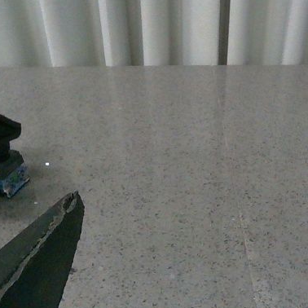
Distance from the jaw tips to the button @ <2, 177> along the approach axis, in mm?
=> I'd say 175 millimeters.
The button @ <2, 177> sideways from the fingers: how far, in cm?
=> Close to 18.2 centimeters to the left.
